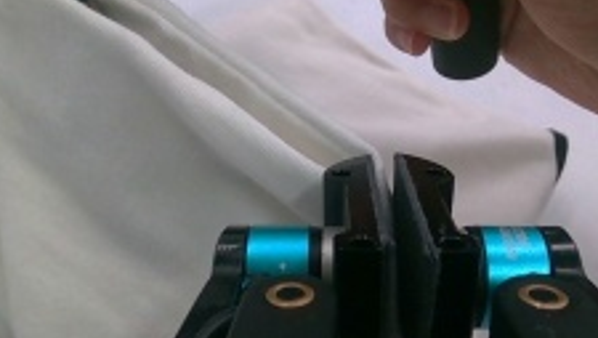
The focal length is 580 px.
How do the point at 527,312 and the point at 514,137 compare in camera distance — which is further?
the point at 514,137

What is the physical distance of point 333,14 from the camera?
1.096ft

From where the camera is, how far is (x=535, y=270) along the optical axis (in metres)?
0.083

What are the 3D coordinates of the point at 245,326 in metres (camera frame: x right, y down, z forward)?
(-0.006, 0.018, 0.067)

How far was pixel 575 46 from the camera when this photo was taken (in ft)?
0.516

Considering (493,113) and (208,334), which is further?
(493,113)

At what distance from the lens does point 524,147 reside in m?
0.277

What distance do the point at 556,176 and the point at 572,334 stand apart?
0.238 meters

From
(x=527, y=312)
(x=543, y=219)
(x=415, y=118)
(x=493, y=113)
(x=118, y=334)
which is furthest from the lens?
(x=493, y=113)

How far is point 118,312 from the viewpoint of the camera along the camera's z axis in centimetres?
15.0

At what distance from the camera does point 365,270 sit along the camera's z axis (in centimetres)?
8.2

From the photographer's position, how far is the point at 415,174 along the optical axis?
0.337ft

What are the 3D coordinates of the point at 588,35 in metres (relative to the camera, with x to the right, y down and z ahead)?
(0.078, -0.036, 0.152)

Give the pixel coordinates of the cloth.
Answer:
(102, 163)

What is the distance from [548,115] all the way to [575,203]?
6.7 cm

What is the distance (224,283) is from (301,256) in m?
0.012

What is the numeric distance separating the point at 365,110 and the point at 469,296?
0.210m

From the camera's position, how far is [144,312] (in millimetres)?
150
